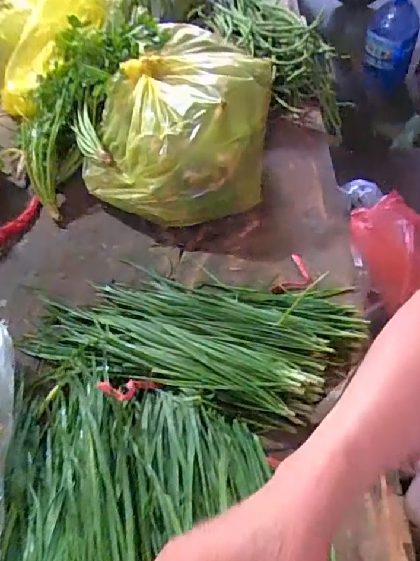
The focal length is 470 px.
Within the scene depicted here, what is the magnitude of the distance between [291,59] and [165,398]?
1.891ft

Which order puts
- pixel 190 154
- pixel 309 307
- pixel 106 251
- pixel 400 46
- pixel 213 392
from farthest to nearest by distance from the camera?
pixel 400 46
pixel 106 251
pixel 190 154
pixel 309 307
pixel 213 392

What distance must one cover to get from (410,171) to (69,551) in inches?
56.16

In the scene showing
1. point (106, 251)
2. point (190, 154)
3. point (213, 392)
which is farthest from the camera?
point (106, 251)

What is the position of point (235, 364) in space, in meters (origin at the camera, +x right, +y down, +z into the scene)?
(0.025, 0.080, 0.449)

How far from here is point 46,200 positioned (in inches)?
25.32

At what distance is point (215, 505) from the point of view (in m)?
0.366

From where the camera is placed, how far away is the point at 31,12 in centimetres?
73.3

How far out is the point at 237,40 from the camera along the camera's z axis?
30.75 inches

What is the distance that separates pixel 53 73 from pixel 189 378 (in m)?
0.496

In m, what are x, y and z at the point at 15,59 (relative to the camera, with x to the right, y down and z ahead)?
(-0.317, -0.360, 0.761)

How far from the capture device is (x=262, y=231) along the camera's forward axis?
607mm

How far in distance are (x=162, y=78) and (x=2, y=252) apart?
0.309 m

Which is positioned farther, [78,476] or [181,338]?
[181,338]

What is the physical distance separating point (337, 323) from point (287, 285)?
0.262 ft

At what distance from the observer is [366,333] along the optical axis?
0.474 metres

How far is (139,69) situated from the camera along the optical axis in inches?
24.05

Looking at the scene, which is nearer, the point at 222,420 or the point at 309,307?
the point at 222,420

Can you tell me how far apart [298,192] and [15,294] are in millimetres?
411

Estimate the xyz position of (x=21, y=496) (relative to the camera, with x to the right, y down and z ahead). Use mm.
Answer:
(-159, 182, 405)

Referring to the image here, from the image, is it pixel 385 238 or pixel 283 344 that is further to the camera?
pixel 385 238

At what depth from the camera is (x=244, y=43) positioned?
0.782m

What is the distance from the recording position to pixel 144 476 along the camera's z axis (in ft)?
1.257
